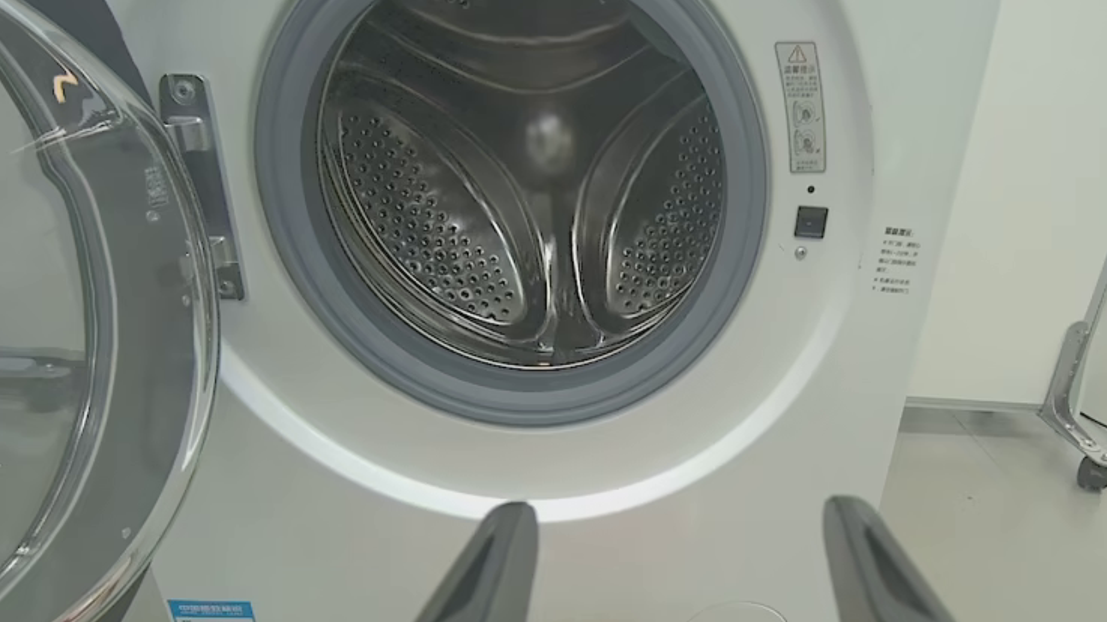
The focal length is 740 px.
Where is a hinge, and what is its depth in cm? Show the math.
Location: (182, 87)
Edge pixels: (179, 74), (220, 298)
Apparent size = sqrt((220 - 179)^2 + (298 - 74)^2) = 228 px
Actual size: about 13.3 cm
Distance = focal length * actual size / apparent size = 740 * 13.3 / 228 = 43.2 cm
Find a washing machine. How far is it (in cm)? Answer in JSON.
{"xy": [250, 190], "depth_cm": 44.1}
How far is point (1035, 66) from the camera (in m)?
0.96
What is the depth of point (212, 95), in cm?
41.3
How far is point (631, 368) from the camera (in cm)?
51.5
